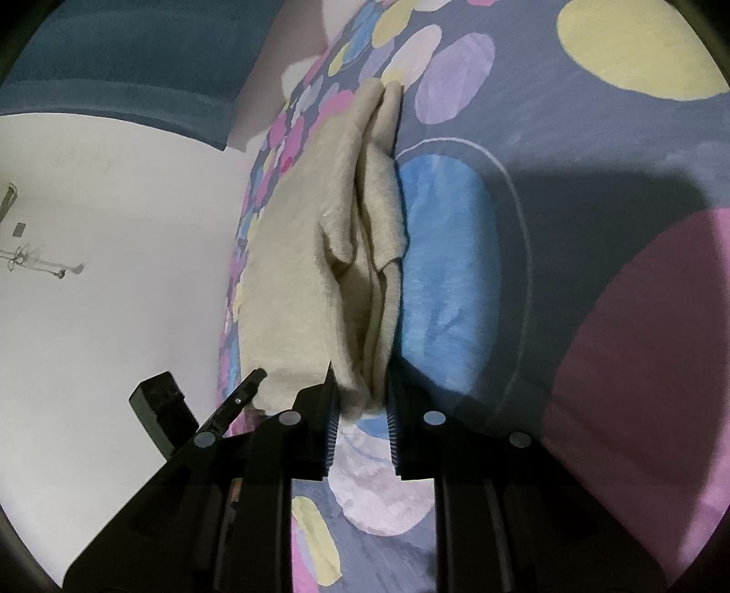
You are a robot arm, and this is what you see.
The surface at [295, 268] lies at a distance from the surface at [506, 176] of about 15.1 cm.
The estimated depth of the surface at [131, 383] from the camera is 87.0 cm.
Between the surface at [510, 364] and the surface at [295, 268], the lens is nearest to the surface at [510, 364].
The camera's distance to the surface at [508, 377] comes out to 8.0 cm.
